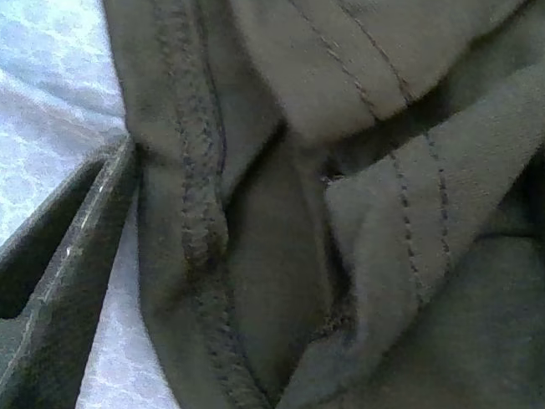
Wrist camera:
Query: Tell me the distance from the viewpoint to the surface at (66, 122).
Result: 10.8 centimetres.
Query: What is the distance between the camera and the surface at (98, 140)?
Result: 10.1 centimetres.
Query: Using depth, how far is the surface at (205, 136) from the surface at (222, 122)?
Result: 0.5 centimetres.
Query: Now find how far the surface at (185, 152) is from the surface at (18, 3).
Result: 5.5 centimetres.
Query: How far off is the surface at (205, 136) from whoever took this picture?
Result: 9.6 centimetres.
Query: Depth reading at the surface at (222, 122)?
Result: 9.8 centimetres.
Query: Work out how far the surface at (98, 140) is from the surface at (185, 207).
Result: 2.1 centimetres.
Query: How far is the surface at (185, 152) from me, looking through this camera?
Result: 9.7 centimetres.
